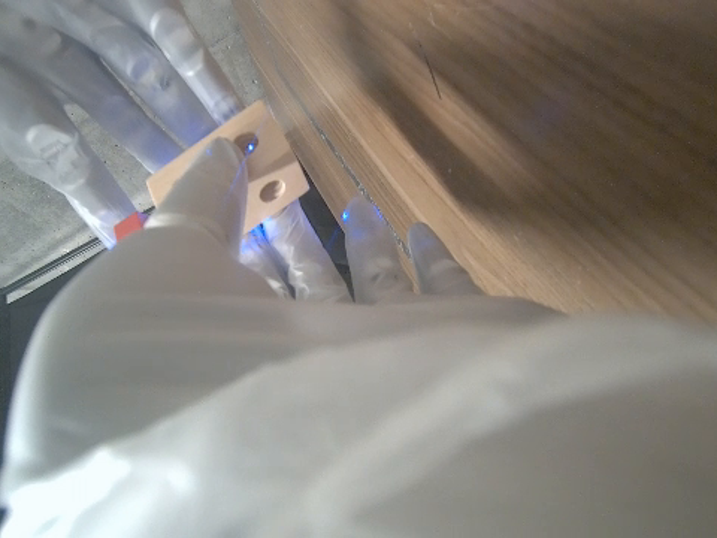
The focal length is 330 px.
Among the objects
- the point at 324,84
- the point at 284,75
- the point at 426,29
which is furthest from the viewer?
the point at 284,75

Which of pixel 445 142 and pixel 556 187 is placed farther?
pixel 445 142

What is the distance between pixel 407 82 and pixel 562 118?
0.102 m

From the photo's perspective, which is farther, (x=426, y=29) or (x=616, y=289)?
(x=426, y=29)

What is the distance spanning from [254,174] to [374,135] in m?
0.175

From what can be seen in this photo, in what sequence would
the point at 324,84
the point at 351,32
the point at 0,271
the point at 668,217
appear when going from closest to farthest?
the point at 668,217, the point at 351,32, the point at 324,84, the point at 0,271

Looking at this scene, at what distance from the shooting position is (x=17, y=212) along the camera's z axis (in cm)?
66.0

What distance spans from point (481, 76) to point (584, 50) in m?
0.045

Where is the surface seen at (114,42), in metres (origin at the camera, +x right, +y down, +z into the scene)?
(-0.105, -0.089, 0.134)

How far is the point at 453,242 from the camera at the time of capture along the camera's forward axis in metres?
0.243

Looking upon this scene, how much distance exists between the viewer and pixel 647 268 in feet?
0.396

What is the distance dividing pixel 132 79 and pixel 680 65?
192mm

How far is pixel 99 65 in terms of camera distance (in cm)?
14.0

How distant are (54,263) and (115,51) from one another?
942mm

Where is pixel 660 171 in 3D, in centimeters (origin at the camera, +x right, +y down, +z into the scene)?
(8.4, -2.5, 10.3)

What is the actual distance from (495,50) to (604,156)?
0.054 metres

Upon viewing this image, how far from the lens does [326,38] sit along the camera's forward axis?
0.276 metres

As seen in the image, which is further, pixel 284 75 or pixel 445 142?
pixel 284 75

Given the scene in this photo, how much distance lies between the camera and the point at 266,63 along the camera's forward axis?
21.55 inches

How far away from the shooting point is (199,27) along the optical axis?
607 mm

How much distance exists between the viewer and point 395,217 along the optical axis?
1.095 feet

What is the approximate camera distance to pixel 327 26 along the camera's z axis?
0.262 metres

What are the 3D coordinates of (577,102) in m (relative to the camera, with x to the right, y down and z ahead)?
(0.069, -0.048, 0.115)
